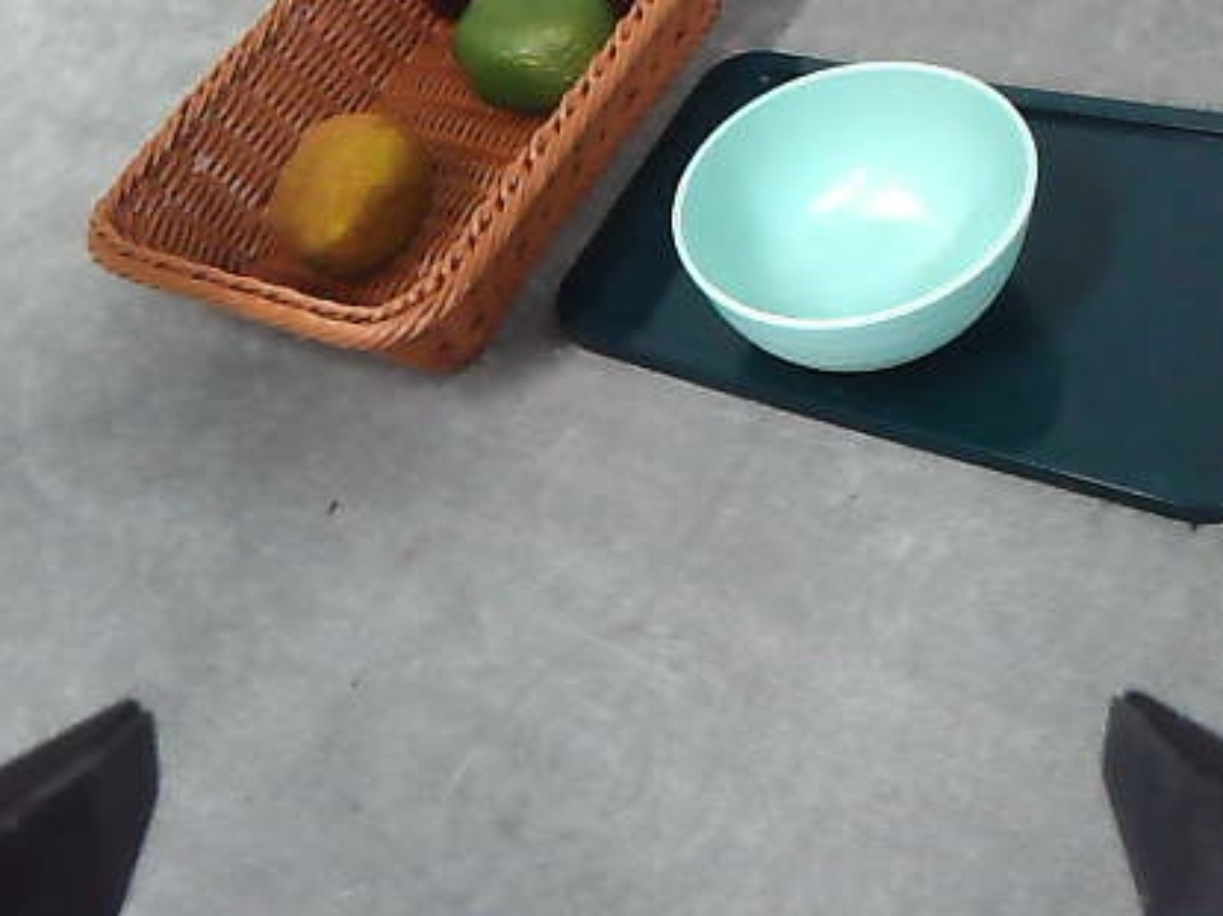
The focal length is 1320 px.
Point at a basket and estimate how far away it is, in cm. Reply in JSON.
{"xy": [254, 101], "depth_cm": 59.0}
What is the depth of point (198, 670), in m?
0.476
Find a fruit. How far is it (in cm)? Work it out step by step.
Location: (352, 192)
Edge pixels: (312, 274), (390, 119)
Apparent size = √((390 - 312)² + (274 - 119)²) = 174 px
Actual size ≈ 7.1 cm
Depth = focal length · actual size / apparent size = 1320 · 7.1 / 174 = 53.9 cm
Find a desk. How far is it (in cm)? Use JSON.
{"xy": [640, 723], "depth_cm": 41.4}
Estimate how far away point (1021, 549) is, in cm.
41.1
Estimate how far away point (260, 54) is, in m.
0.590
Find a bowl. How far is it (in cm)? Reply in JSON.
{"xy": [856, 210], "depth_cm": 49.2}
